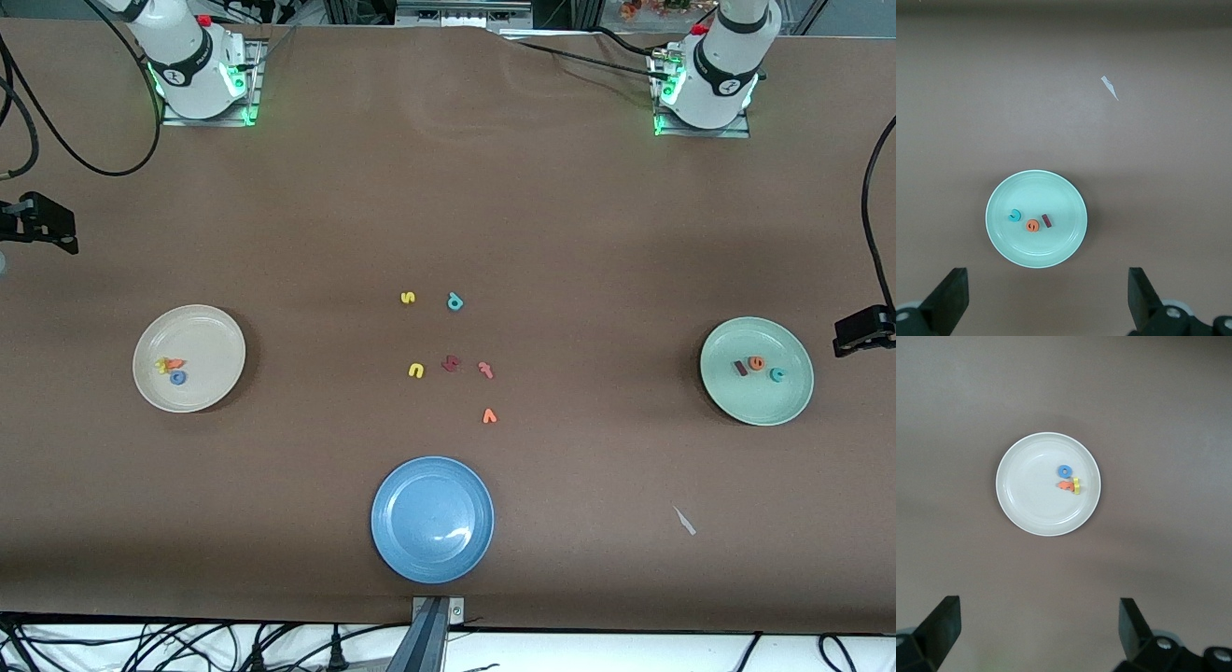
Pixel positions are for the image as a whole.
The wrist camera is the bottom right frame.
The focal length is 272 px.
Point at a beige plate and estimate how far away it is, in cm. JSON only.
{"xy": [1027, 489], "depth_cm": 53.4}
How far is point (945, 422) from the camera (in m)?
0.518
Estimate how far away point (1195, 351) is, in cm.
48.5
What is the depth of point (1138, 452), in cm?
52.1
